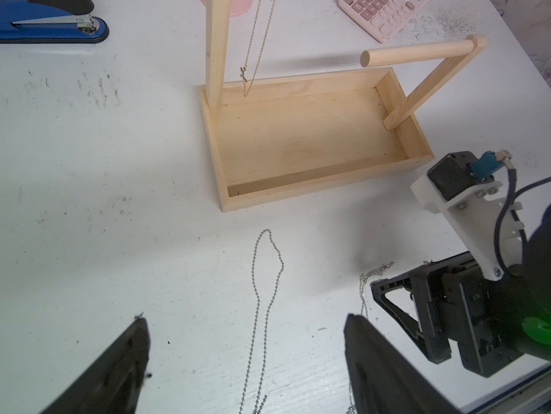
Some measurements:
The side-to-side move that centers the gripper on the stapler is 26 cm left.
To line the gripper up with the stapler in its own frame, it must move 12 cm up.
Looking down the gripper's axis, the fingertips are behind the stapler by 31 cm.
